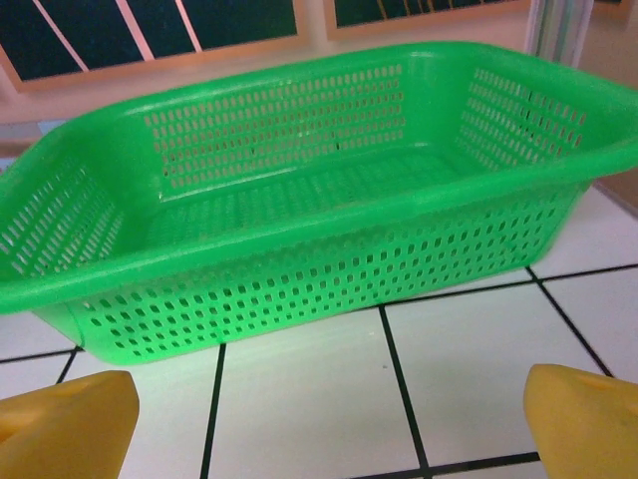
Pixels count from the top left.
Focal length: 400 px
side offset from the gripper to the green basket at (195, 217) - 11.3 cm left
the green basket ahead of fingertips along the approach axis - 25.9 cm
